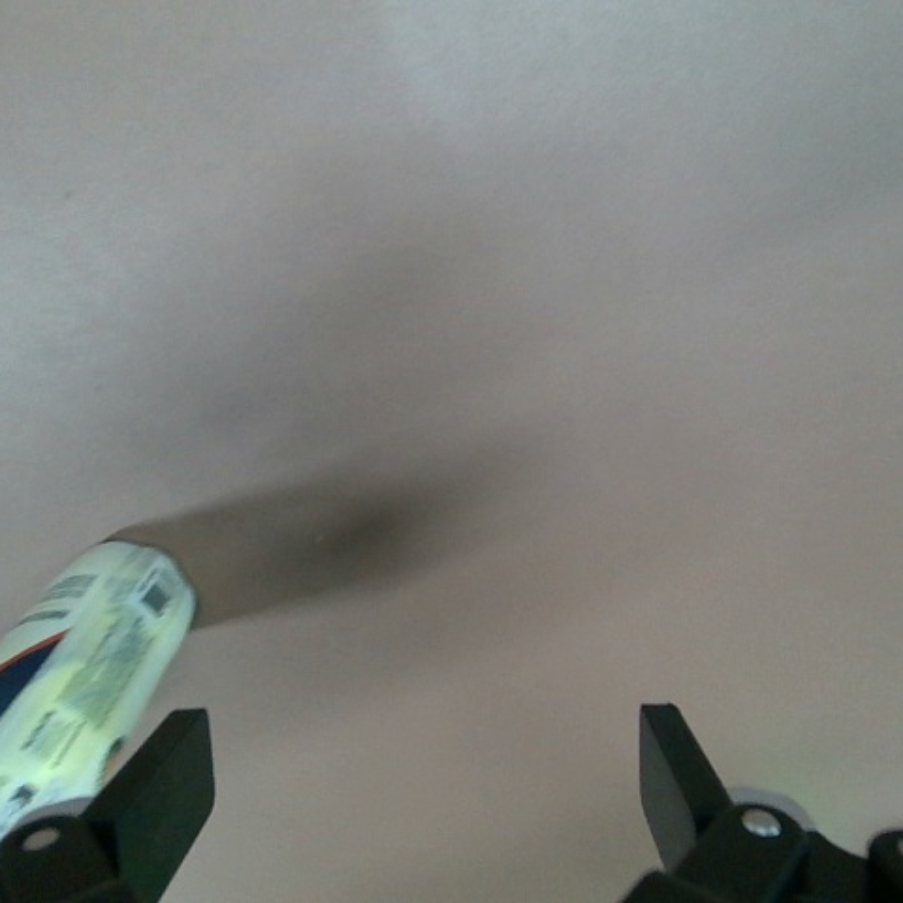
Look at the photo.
left-right and up-down from the tool axis to the can ... left: 16.3 cm; down: 6.4 cm
the can approach-axis distance ahead of gripper ... 11.2 cm
